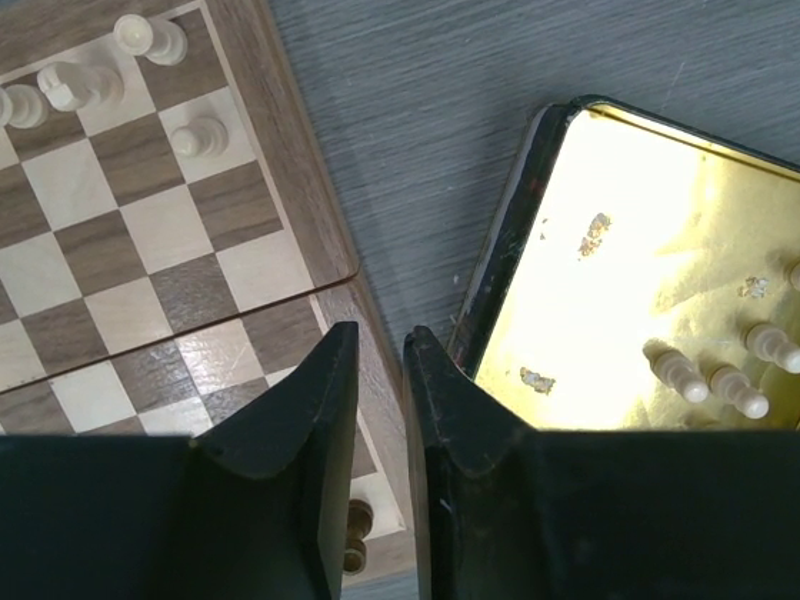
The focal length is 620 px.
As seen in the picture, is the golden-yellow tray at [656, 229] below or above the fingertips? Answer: The golden-yellow tray at [656, 229] appears above the fingertips in the picture.
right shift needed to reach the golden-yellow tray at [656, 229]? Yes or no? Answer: Yes
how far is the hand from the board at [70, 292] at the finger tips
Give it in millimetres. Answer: Close to 172 mm.
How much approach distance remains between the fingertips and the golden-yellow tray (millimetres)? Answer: It's 103 mm.
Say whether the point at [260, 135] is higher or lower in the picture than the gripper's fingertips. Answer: In the picture, the point at [260, 135] appears higher than the gripper's fingertips.
